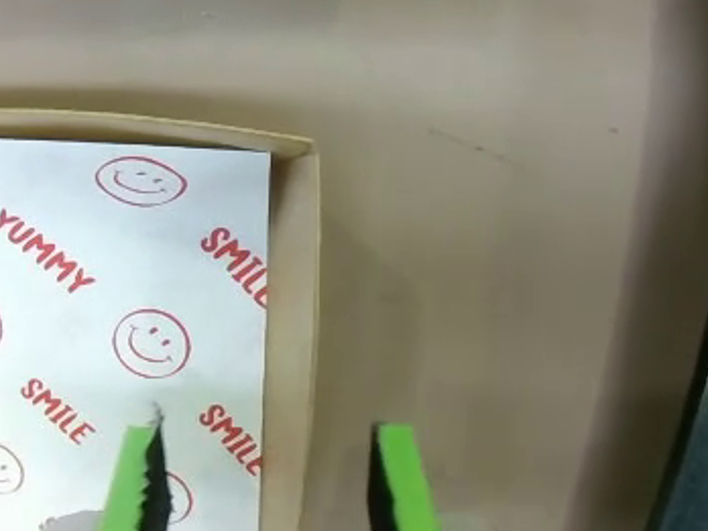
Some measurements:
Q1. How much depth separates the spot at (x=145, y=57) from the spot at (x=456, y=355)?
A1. 2.2 cm

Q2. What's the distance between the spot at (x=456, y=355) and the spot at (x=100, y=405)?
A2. 8.3 cm

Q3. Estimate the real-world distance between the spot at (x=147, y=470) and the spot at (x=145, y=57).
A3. 8.1 cm

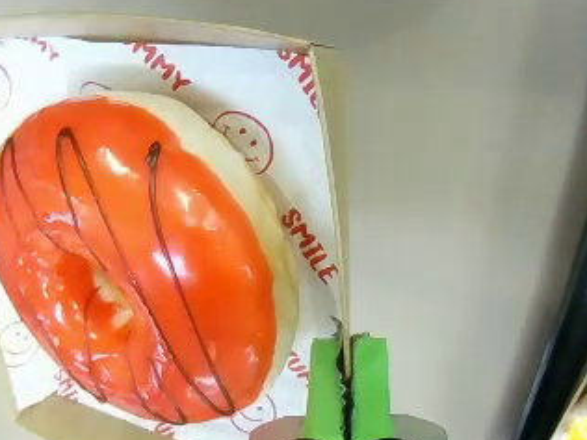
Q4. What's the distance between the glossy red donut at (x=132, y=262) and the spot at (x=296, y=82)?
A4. 4.9 cm

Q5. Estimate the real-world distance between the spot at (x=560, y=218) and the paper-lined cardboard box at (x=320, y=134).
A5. 21.1 cm

